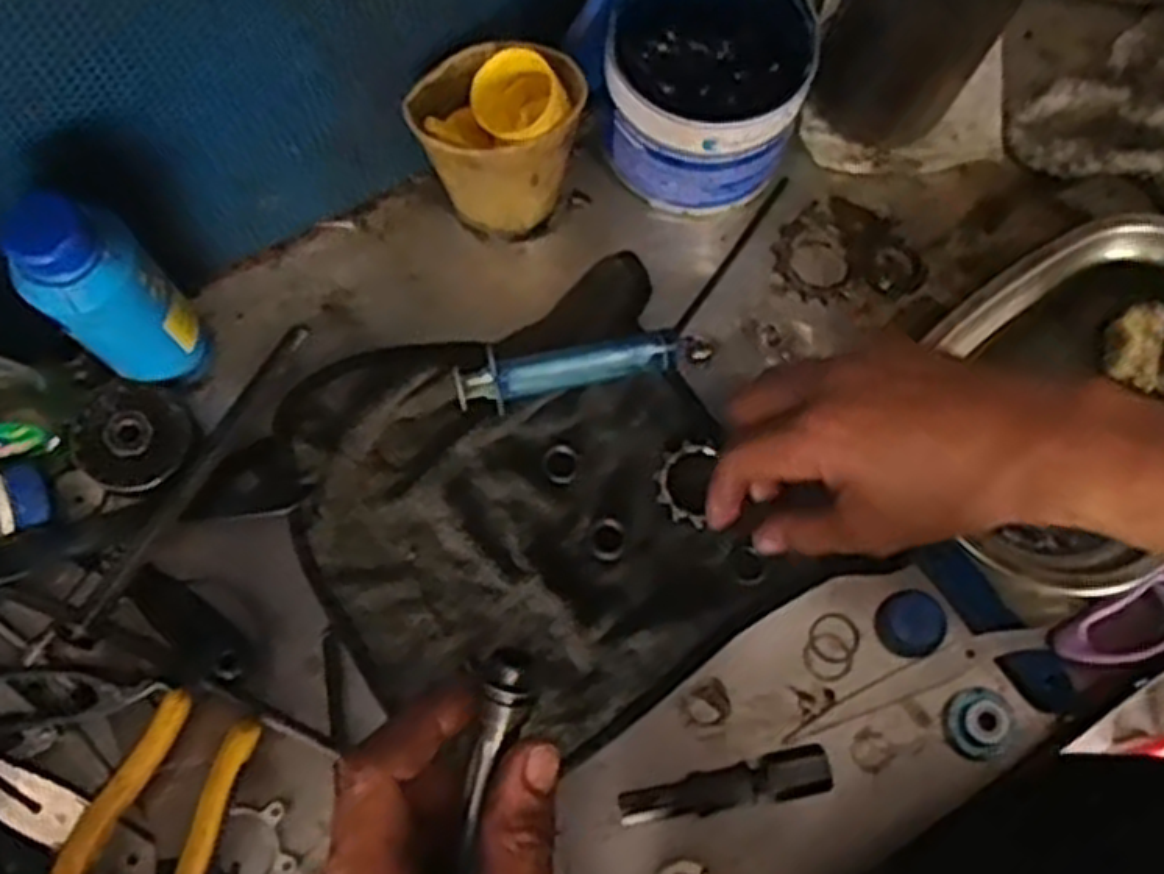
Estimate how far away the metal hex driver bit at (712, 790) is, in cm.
47.9
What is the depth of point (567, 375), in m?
0.527
